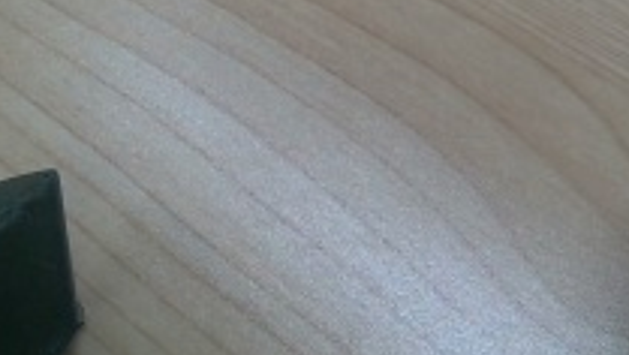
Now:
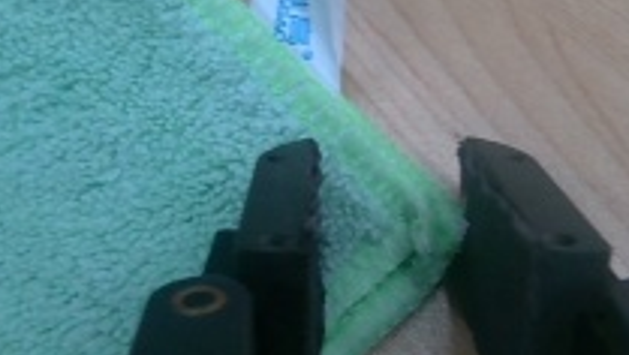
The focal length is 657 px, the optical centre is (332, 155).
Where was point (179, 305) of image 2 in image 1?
on the gripper
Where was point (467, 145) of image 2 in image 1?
on the gripper
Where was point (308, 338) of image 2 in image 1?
on the gripper
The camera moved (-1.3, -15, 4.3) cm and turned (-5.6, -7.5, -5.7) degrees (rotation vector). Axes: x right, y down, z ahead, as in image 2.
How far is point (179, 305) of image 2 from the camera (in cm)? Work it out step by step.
Same point in image 1: it moves with the camera, so can't triangulate
Depth by eye: about 6.7 cm
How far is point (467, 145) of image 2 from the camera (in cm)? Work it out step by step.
Same point in image 1: it moves with the camera, so can't triangulate
Depth by eye: about 9.4 cm
